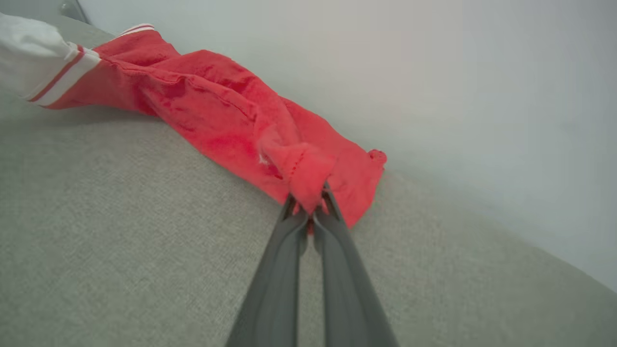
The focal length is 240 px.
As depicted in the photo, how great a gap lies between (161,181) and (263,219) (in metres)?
0.102

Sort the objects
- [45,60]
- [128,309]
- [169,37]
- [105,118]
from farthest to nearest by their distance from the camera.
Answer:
[169,37] → [105,118] → [45,60] → [128,309]

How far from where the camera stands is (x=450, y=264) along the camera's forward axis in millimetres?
230

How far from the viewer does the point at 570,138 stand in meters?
0.289

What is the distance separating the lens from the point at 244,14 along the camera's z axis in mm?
400

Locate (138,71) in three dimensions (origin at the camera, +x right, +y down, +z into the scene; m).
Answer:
(-0.168, -0.100, 0.231)

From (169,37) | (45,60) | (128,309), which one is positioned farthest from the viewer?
(169,37)

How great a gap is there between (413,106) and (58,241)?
427 mm

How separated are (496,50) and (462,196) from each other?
245 mm

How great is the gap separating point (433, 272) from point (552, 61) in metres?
0.275

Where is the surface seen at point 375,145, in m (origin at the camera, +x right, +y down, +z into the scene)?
(0.126, -0.049, 0.438)

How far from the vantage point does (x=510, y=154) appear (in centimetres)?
33.7

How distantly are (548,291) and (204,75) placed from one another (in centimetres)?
41.8

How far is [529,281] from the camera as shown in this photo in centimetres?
24.0

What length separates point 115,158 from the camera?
22.3 cm

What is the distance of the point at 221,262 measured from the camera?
18.2cm

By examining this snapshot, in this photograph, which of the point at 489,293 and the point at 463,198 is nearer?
the point at 489,293

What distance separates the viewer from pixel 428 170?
1.374 feet

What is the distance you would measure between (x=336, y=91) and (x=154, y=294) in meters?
0.369

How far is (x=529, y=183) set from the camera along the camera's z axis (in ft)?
1.146

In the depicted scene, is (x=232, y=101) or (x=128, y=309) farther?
(x=232, y=101)

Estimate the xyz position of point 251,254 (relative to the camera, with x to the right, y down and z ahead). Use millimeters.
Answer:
(-45, 67, 191)

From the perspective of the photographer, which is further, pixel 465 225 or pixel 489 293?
pixel 465 225
